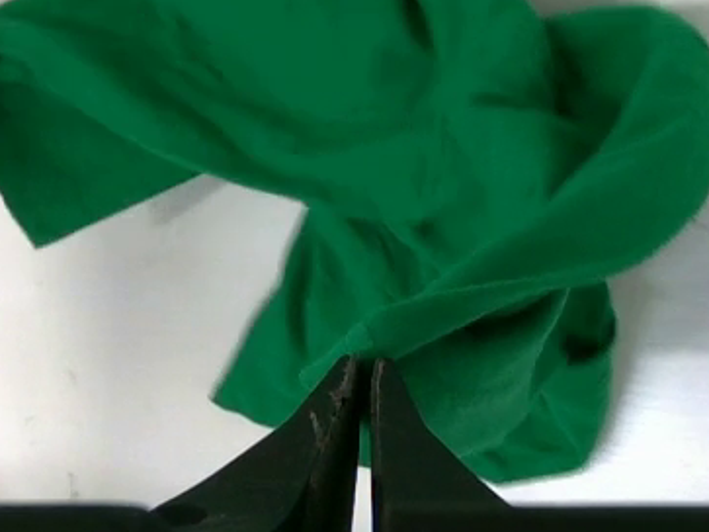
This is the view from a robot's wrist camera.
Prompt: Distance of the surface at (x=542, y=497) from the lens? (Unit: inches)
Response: 13.8 inches

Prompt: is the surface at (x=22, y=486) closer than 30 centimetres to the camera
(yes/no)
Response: no

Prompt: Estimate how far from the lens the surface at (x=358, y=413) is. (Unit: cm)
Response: 12.2 centimetres

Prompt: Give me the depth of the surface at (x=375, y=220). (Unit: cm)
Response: 33.7 centimetres

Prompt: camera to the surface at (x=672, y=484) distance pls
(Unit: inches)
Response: 12.3 inches

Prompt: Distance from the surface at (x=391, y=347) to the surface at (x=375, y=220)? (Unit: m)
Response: 0.181 metres

